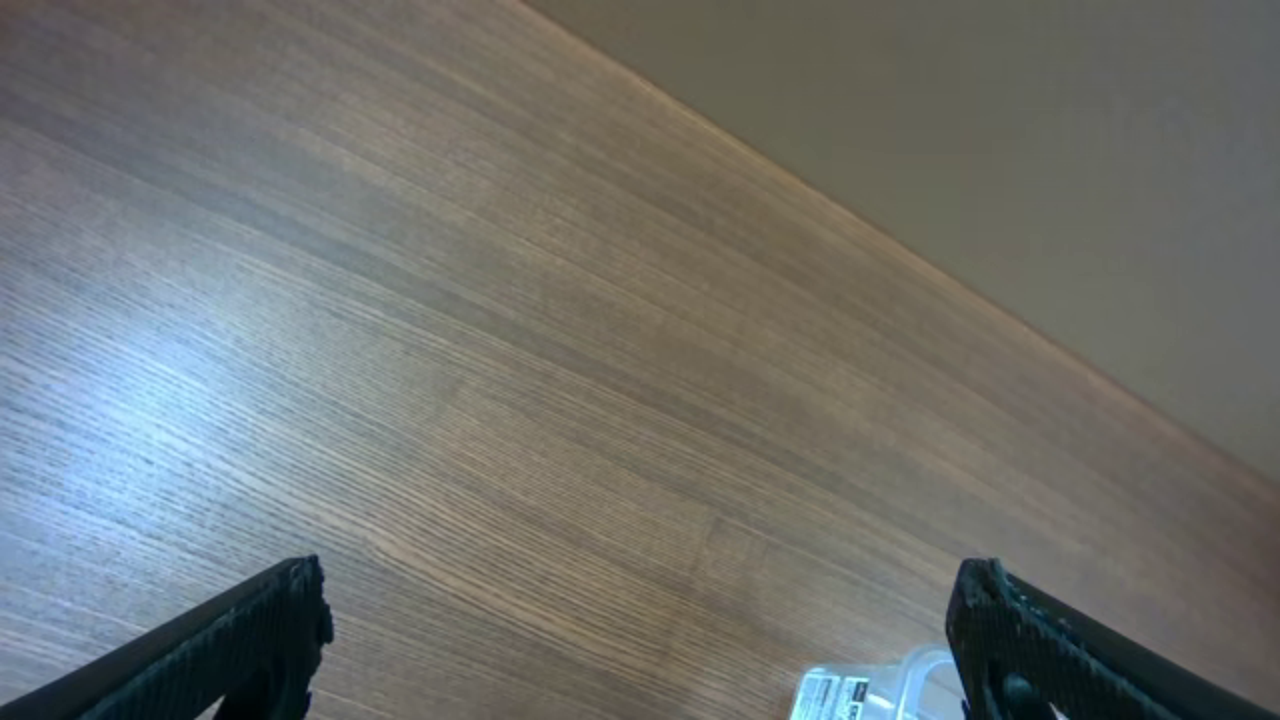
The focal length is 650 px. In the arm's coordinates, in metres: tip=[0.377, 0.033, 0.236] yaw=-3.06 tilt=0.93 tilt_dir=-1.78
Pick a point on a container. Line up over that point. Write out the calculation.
Container: at (909, 691)
Going straight down, the gripper lands at: (448, 627)
Offset right in the picture ≈ 0.184 m
Offset up in the picture ≈ -0.025 m
Picture right, in the arm's axes = (cos(yaw), sin(yaw)) = (cos(-3.06), sin(-3.06)) = (-0.997, -0.082)
Picture up, in the arm's axes = (-sin(yaw), cos(yaw)) = (0.082, -0.997)
Move = offset right * picture right + offset up * picture up = 0.184 * (-0.997, -0.082) + (-0.025) * (0.082, -0.997) = (-0.185, 0.010) m
New position = tip + move = (0.377, 0.033) + (-0.185, 0.010) = (0.192, 0.043) m
Length of the move = sqrt((-0.185)^2 + 0.010^2) = 0.185 m
Lined up to begin with (within 0.02 m)? 0.185 >= 0.02, so no
